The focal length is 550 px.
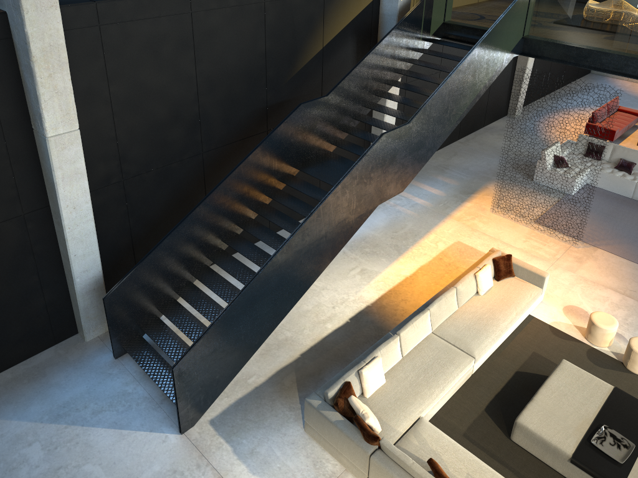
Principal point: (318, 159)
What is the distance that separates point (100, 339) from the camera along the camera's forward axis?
27.2 feet

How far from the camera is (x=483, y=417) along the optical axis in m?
7.16

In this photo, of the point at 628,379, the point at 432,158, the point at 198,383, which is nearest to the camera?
the point at 198,383

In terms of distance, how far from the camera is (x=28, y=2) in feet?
19.5

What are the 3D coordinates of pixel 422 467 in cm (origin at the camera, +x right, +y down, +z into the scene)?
(116, 345, 612)

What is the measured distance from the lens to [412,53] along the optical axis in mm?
10885

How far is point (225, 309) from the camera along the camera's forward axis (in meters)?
6.74

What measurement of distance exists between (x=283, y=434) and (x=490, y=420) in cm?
269

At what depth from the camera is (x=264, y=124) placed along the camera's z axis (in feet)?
32.1

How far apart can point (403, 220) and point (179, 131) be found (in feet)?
17.3

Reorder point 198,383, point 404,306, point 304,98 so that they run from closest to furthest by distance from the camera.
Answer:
point 198,383
point 404,306
point 304,98

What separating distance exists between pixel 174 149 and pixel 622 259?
8.52 m

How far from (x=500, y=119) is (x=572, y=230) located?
629cm

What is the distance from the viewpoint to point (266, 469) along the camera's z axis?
6465 millimetres

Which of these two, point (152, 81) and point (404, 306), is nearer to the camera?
point (152, 81)

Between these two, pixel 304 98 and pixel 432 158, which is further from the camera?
pixel 432 158

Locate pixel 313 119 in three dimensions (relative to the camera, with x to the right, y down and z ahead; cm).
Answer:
(-9, -69, 937)

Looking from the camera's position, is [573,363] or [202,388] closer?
[202,388]

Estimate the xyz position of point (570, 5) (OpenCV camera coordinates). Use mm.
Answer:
(8765, -5372, 19061)

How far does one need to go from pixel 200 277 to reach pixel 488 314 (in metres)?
4.45

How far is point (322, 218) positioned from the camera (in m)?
7.53

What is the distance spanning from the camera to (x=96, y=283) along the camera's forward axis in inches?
314

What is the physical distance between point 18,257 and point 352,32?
272 inches
